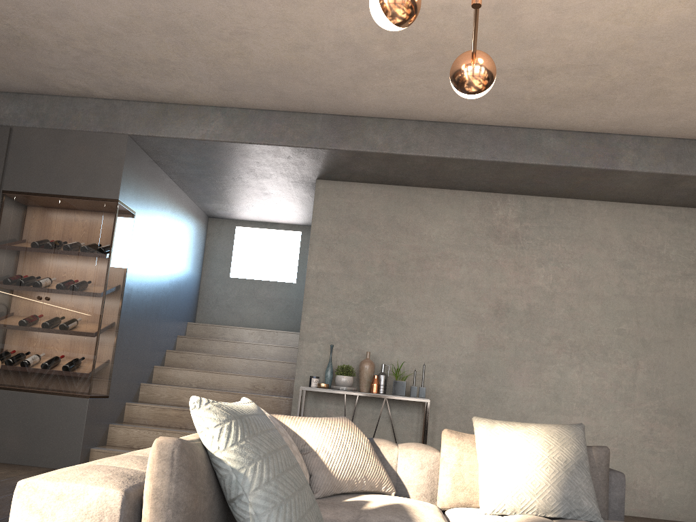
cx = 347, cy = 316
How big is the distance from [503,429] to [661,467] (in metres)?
3.18

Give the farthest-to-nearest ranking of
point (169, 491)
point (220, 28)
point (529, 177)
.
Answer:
point (529, 177)
point (220, 28)
point (169, 491)

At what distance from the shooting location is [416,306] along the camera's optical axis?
214 inches

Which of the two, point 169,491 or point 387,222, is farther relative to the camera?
point 387,222

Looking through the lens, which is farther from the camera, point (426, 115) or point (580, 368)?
point (580, 368)

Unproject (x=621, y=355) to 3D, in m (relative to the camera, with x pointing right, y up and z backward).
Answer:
(2.41, -0.34, -5.29)

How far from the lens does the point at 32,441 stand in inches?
186

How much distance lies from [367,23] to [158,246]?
3157 millimetres

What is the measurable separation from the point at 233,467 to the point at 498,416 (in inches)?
165

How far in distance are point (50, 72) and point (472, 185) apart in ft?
11.8

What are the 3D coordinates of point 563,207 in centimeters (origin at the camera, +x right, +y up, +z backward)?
(197, 99, -548)

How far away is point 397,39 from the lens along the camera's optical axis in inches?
150

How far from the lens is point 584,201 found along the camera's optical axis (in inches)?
216

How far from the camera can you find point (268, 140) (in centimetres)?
493

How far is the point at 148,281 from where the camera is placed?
5.70 metres

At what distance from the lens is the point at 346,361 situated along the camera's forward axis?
5.41m

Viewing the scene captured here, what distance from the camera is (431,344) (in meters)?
5.39

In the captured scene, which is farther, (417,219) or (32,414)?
(417,219)

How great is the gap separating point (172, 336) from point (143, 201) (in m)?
1.64

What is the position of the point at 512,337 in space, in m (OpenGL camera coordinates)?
(1.47, -0.19, -5.36)

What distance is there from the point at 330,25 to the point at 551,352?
3.28m

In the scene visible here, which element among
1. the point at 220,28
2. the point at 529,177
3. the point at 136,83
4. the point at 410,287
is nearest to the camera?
the point at 220,28

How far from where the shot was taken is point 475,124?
15.9 ft
